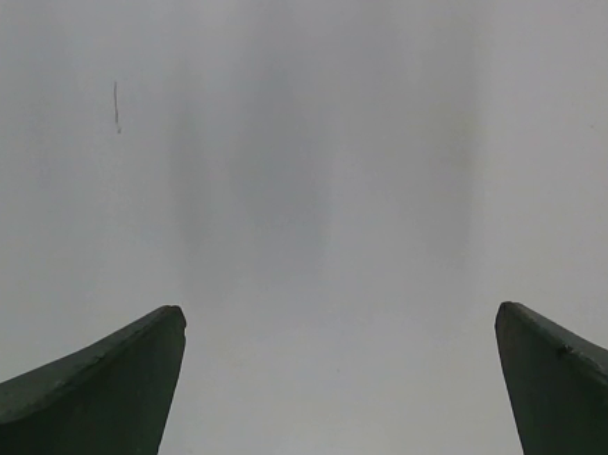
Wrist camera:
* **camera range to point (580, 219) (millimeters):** 272
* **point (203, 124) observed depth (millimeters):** 283
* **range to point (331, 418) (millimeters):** 294
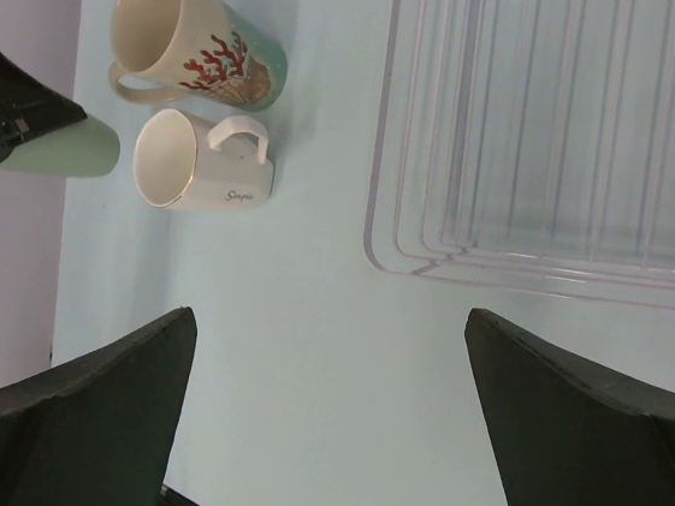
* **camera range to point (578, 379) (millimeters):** 88
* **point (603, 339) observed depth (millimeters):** 313
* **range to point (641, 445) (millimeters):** 65
